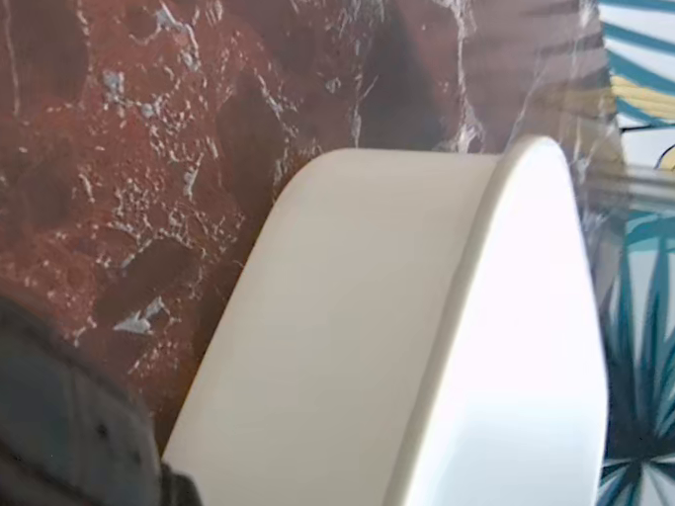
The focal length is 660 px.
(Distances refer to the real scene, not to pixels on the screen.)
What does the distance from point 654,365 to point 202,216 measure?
0.771 metres

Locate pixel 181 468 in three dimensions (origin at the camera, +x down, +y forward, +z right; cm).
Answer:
(4.9, 17.1, -4.0)

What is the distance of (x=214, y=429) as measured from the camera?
0.562 feet

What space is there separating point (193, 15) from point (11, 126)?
0.059m

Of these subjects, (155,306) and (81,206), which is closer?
(81,206)

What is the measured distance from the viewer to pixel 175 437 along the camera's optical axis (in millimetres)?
175

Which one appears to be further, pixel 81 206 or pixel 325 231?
pixel 325 231

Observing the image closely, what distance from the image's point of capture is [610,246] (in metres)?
0.786

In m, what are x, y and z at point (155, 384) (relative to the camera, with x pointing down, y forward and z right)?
(0.032, 0.173, -0.047)

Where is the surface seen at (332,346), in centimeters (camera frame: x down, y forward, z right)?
(1.9, 16.6, -0.3)

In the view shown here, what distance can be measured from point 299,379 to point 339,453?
0.018m

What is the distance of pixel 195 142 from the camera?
0.550ft

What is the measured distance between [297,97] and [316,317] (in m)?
0.069

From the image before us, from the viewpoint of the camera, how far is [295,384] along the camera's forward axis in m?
0.166

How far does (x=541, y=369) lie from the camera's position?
1.120 feet

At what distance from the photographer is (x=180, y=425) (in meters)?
0.175

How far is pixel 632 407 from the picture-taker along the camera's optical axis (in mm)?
852

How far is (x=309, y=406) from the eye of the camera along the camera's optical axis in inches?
6.38

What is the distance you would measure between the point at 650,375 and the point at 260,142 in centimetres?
75.0

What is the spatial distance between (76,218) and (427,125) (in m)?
0.195
